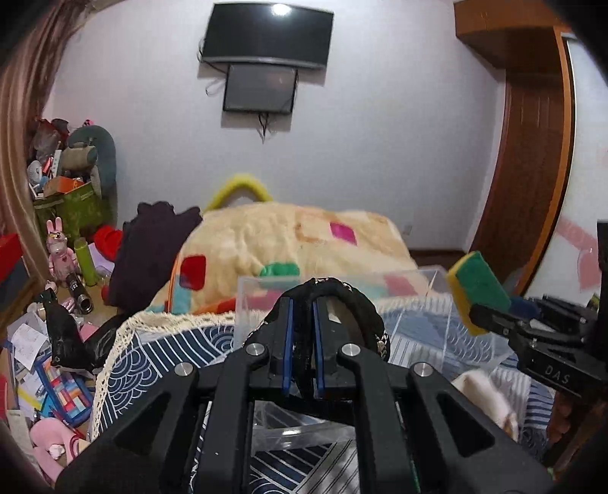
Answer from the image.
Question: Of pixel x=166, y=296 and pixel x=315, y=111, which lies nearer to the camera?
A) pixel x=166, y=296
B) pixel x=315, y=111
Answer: A

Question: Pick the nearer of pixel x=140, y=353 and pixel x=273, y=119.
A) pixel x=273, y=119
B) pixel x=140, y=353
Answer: B

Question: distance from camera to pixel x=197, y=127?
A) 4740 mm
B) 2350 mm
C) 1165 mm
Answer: C

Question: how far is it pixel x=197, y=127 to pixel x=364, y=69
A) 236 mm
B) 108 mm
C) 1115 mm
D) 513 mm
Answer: C

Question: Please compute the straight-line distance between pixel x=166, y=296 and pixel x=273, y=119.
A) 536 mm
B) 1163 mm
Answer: B

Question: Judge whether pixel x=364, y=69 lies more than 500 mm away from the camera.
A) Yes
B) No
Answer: A

